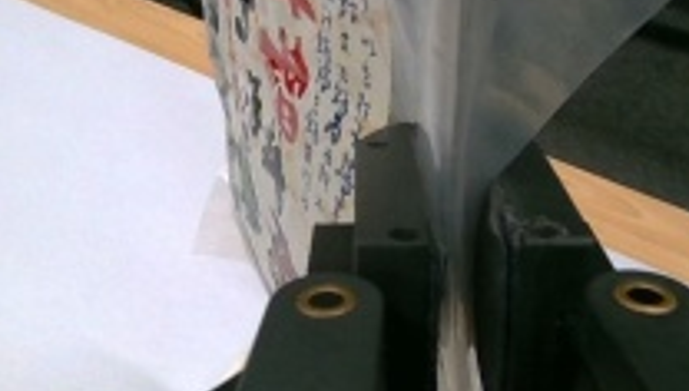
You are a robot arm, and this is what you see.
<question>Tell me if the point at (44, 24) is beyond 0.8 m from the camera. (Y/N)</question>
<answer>N</answer>
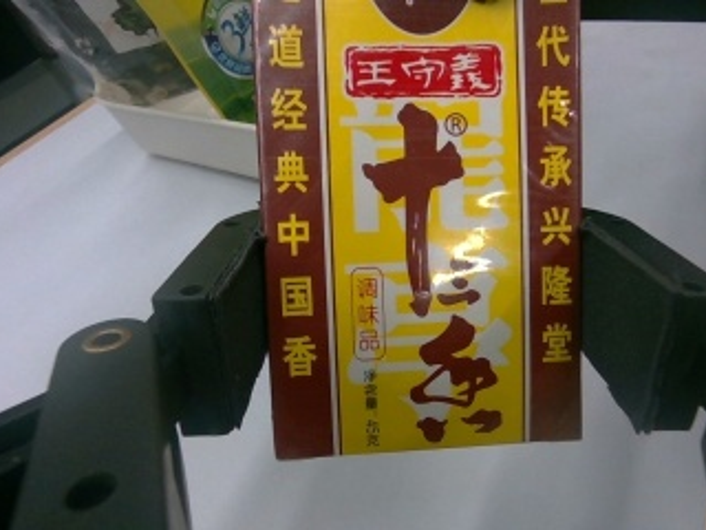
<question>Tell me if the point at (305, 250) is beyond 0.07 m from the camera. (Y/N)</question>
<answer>Y</answer>
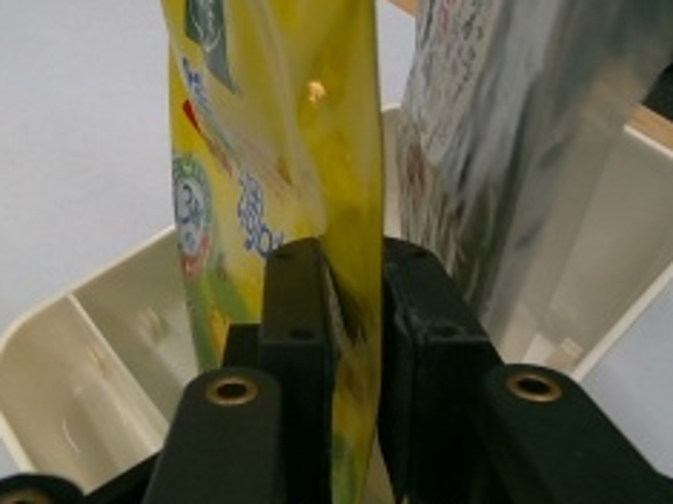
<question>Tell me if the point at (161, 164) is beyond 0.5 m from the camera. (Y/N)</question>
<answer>N</answer>
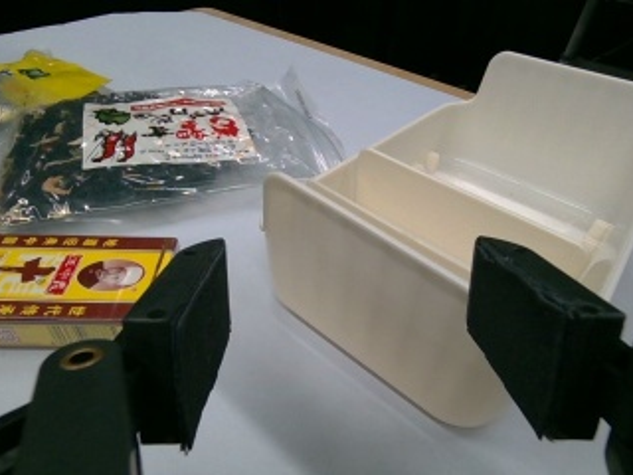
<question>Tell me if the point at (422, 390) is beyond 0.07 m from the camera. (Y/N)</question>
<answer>Y</answer>
